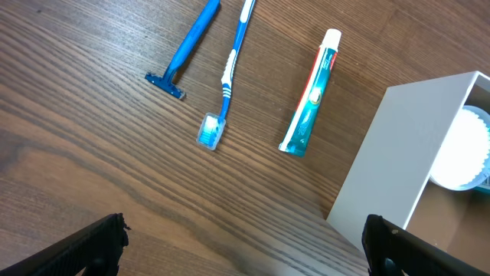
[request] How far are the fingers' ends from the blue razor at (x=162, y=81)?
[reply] About 0.204 metres.
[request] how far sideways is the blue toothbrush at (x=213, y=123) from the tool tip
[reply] 0.034 metres left.
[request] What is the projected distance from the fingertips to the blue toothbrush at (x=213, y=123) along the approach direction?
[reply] About 0.173 metres.
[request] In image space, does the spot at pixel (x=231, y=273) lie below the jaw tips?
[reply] Yes.
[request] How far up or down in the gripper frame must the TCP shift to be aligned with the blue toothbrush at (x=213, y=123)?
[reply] 0.030 metres down.
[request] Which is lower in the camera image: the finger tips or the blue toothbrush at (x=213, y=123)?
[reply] The finger tips.
